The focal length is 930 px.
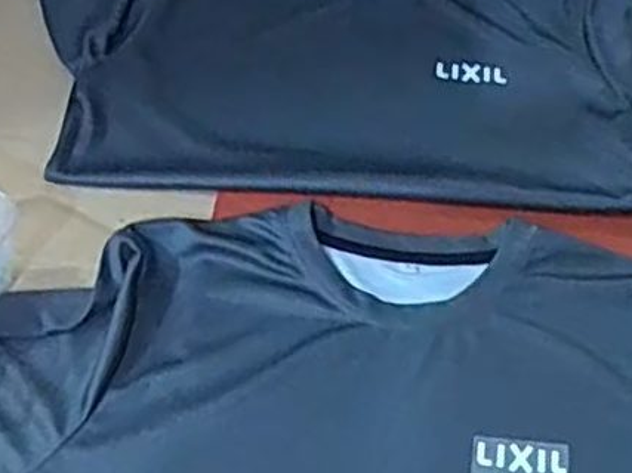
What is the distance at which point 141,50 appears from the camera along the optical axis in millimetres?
810

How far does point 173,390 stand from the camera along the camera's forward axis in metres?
0.645

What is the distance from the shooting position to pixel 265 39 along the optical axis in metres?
0.831

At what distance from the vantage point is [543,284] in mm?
679

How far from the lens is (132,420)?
0.638m

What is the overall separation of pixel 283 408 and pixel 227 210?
172 millimetres

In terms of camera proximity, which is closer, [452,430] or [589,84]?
[452,430]

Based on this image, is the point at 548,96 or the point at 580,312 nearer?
the point at 580,312

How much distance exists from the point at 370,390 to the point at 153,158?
27.0cm

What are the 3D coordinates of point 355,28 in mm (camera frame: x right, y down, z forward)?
(37, -187, 837)

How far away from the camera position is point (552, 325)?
66.5 centimetres

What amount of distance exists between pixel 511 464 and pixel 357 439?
10.6cm

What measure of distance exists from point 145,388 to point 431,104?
0.341 meters

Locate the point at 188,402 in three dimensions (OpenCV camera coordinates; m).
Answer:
(-0.086, 0.114, 0.639)

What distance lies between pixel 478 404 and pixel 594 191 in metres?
0.198

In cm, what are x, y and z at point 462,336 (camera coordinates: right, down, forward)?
(10.6, 7.2, 66.2)

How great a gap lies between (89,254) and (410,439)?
0.285 meters

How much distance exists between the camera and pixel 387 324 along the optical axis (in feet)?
2.196

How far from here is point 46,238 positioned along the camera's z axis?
0.725m

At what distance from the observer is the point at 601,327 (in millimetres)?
661
